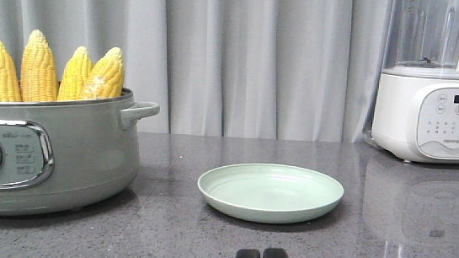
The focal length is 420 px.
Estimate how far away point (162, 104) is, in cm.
95.2
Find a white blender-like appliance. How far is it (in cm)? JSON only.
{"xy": [435, 105], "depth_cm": 75.8}
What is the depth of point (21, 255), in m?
0.409
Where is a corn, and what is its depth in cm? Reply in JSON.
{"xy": [39, 69], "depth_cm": 58.9}
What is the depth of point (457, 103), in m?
0.759
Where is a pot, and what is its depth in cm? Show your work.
Location: (66, 154)
Edge pixels: (69, 101), (81, 206)
Apparent size = sqrt((81 - 69)^2 + (206 - 101)^2) = 106 px
Real size: about 12.2 cm
Depth = focal length * real size / apparent size = 420 * 12.2 / 106 = 48.3 cm
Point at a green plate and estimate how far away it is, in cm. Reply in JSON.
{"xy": [264, 192], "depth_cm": 59.4}
